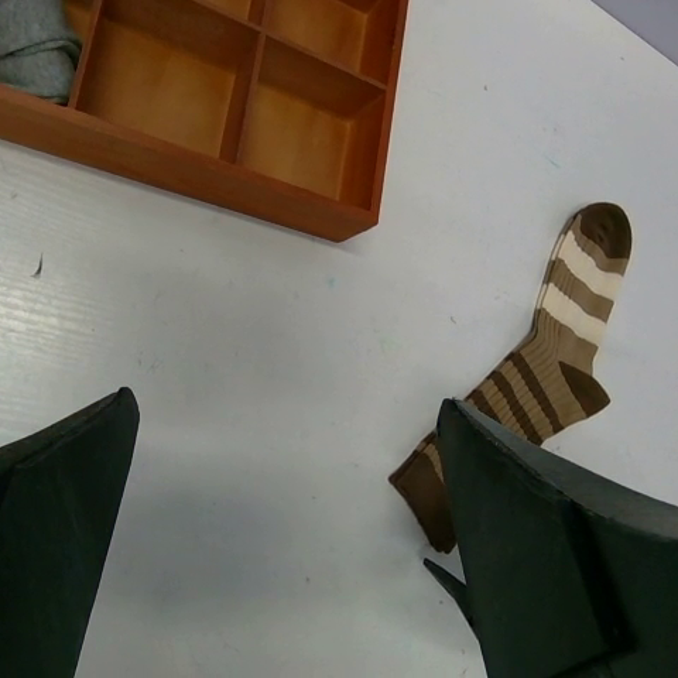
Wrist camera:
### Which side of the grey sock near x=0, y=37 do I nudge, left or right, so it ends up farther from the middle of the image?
Right

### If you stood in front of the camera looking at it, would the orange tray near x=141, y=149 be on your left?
No

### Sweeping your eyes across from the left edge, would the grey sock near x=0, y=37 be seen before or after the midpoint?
Before

